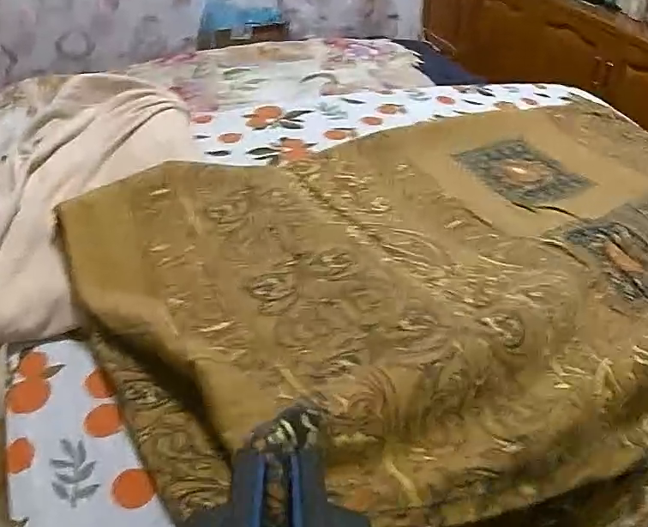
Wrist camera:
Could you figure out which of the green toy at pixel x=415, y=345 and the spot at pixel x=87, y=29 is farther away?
There isn't a green toy in this view.
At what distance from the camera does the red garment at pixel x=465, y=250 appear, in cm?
The camera can't see the red garment from here.
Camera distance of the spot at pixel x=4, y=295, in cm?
About 27.1 centimeters from the camera.
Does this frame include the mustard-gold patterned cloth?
yep
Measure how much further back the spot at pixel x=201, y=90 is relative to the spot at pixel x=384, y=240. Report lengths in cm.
I'd say 93.8 centimeters.
